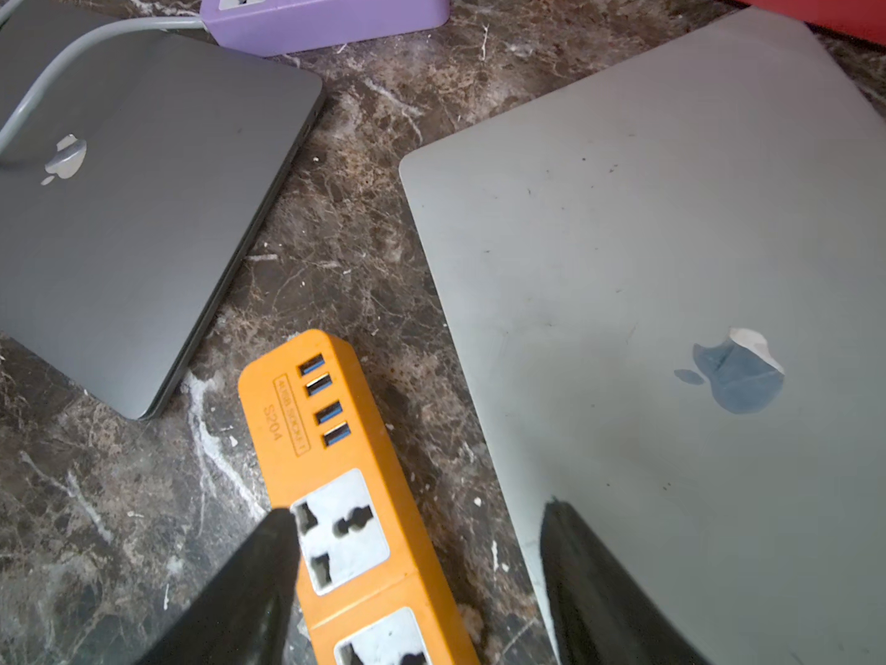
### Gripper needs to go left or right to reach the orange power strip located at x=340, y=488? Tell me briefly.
Hmm, left.

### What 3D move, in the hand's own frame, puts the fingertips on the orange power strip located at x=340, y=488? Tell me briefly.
Move the gripper 3.3cm to the left, 5.7cm down and 5.6cm forward.

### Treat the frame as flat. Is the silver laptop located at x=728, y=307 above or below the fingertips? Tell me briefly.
The silver laptop located at x=728, y=307 appears above the fingertips in the frame.

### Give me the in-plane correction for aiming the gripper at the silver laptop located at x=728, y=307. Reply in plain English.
13.0cm to the right and 0.2cm up in the end effector's frame.

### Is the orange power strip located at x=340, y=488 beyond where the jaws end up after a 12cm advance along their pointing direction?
no

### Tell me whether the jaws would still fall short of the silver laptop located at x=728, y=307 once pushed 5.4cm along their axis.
yes

